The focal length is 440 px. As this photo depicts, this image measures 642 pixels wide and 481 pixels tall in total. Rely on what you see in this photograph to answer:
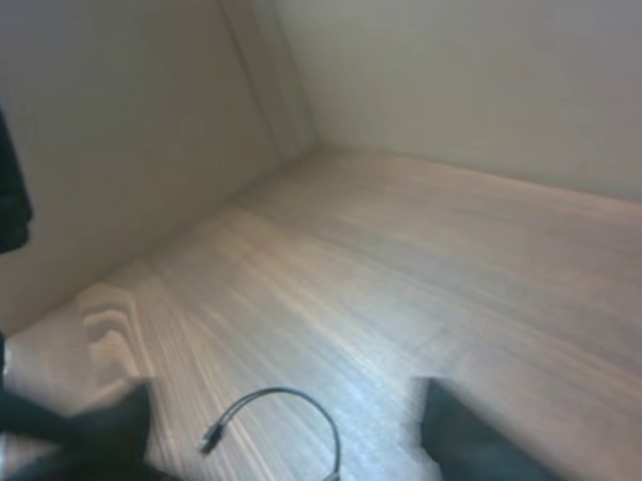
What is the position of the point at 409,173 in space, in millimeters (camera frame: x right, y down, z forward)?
(157, -120, 783)

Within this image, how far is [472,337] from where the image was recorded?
1.516 ft

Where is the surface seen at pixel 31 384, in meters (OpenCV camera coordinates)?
(-0.452, 0.225, 0.645)

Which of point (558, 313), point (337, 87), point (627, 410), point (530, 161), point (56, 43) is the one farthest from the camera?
point (337, 87)

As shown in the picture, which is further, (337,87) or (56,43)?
(337,87)

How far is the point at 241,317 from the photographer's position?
2.001 ft

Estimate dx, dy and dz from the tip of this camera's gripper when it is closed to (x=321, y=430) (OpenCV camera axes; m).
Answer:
(0.006, 0.154, 0.334)

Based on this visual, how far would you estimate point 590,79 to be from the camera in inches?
20.37

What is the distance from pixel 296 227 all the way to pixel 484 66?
0.38 metres

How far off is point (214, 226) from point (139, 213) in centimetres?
15.9

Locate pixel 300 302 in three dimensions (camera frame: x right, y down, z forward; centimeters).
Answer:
(-2.9, 8.5, 59.6)

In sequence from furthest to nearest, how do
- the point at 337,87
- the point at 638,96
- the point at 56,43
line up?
the point at 337,87, the point at 56,43, the point at 638,96

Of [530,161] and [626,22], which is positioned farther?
[530,161]

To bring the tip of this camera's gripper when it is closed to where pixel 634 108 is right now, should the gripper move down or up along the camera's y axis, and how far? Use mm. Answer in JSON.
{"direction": "up", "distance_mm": 181}

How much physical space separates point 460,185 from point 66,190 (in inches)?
27.78

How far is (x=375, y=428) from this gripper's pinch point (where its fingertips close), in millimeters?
354

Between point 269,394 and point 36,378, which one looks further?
point 36,378

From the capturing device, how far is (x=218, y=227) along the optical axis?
0.86 metres

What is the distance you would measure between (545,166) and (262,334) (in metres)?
0.46

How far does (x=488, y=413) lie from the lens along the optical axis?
393 millimetres

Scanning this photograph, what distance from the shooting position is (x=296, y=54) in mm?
930

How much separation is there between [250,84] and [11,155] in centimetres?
84.6

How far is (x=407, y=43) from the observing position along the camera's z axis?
2.260ft

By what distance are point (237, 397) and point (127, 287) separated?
40.6cm

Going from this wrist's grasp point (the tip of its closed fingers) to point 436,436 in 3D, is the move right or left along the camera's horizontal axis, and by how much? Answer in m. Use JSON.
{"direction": "right", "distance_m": 0.027}

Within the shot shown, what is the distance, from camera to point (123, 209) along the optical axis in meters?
0.85

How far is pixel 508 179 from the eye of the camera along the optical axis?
66.8cm
